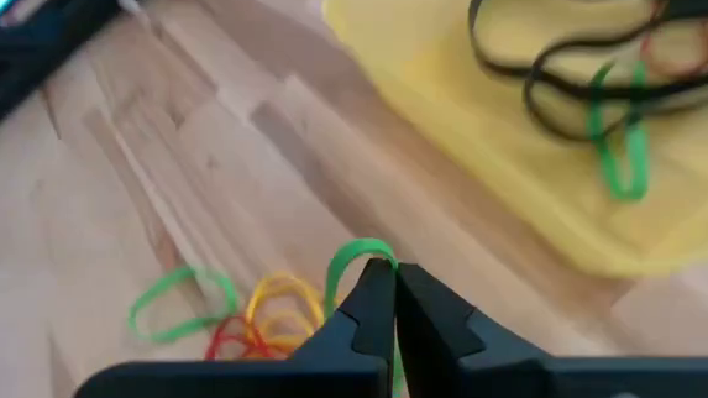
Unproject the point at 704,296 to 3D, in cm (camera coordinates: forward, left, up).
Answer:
(15.3, -13.9, -3.8)

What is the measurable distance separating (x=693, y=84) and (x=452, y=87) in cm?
11.0

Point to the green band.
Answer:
(358,251)

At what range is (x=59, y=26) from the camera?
371 millimetres

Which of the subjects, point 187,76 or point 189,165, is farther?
point 187,76

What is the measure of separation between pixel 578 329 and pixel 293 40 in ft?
0.822

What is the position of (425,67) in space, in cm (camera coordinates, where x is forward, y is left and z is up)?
(24.0, -4.3, 7.9)

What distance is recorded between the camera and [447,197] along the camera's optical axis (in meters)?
0.205

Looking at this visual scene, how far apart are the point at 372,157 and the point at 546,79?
0.098 meters

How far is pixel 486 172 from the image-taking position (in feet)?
0.668

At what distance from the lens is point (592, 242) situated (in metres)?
0.174

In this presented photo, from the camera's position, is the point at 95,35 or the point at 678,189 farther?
the point at 95,35

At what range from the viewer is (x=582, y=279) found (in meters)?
0.170

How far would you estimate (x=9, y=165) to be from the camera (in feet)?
1.163

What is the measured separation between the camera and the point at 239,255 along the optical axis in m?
0.236

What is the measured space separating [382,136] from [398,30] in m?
0.061

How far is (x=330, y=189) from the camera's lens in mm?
232

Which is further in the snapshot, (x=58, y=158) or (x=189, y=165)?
(x=58, y=158)
